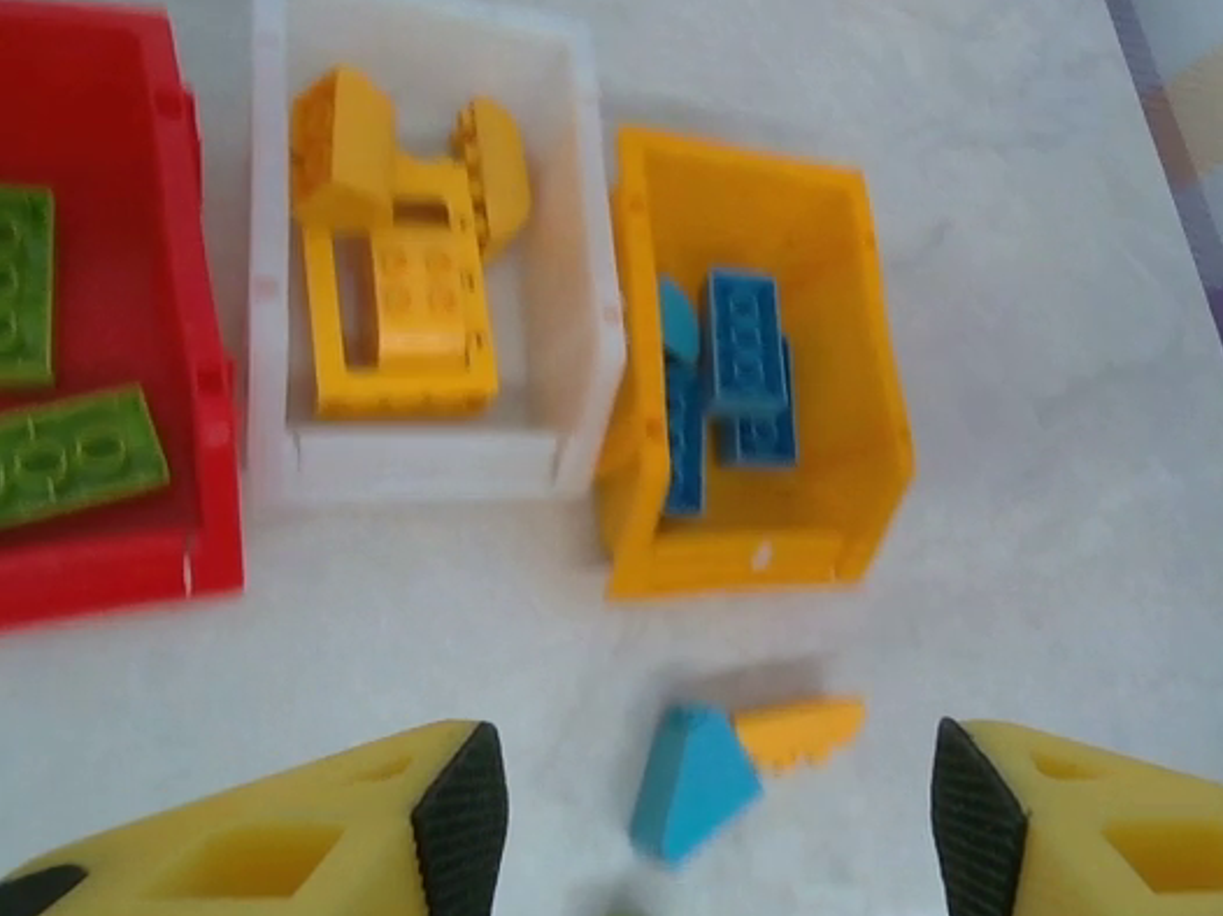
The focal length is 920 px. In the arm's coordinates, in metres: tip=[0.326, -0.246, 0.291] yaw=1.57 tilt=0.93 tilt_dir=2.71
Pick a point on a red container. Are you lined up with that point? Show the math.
Red container: at (87, 105)
Going straight down, the gripper lands at: (335, 769)
Error right in the image ≈ -0.110 m
Error up in the image ≈ 0.203 m
Image right, in the arm's axes = (cos(yaw), sin(yaw)) = (cos(1.57), sin(1.57)) = (0.001, 1.000)
Image up, in the arm's axes = (-sin(yaw), cos(yaw)) = (-1.000, 0.001)
Move = error right × image right + error up × image up = -0.110 × (0.001, 1.000) + 0.203 × (-1.000, 0.001) = (-0.203, -0.110) m
Goal = tip + move = (0.326, -0.246) + (-0.203, -0.110) = (0.123, -0.356) m
Length of the move = √((-0.203)² + (-0.110)²) = 0.231 m
Lined up (within 0.02 m)? 0.231 ≥ 0.02, so no
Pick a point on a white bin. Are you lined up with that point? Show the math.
White bin: at (438, 49)
Going straight down, the gripper lands at: (335, 769)
Error right in the image ≈ -0.006 m (measured parallel to the ground, though from here the point appears right of the landing spot)
Error up in the image ≈ 0.257 m
Image right, in the arm's axes = (cos(yaw), sin(yaw)) = (cos(1.57), sin(1.57)) = (0.001, 1.000)
Image up, in the arm's axes = (-sin(yaw), cos(yaw)) = (-1.000, 0.001)
Move = error right × image right + error up × image up = -0.006 × (0.001, 1.000) + 0.257 × (-1.000, 0.001) = (-0.257, -0.006) m
Goal = tip + move = (0.326, -0.246) + (-0.257, -0.006) = (0.069, -0.252) m
Length of the move = √((-0.257)² + (-0.006)²) = 0.257 m
Lined up (within 0.02 m)? 0.257 ≥ 0.02, so no
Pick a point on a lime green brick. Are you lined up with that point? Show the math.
Lime green brick: at (77, 454)
Going straight down, the gripper lands at: (335, 769)
Error right in the image ≈ -0.092 m
Error up in the image ≈ 0.093 m
Image right, in the arm's axes = (cos(yaw), sin(yaw)) = (cos(1.57), sin(1.57)) = (0.001, 1.000)
Image up, in the arm's axes = (-sin(yaw), cos(yaw)) = (-1.000, 0.001)
Move = error right × image right + error up × image up = -0.092 × (0.001, 1.000) + 0.093 × (-1.000, 0.001) = (-0.093, -0.092) m
Goal = tip + move = (0.326, -0.246) + (-0.093, -0.092) = (0.233, -0.338) m
Length of the move = √((-0.093)² + (-0.092)²) = 0.131 m
Lined up (within 0.02 m)? 0.131 ≥ 0.02, so no
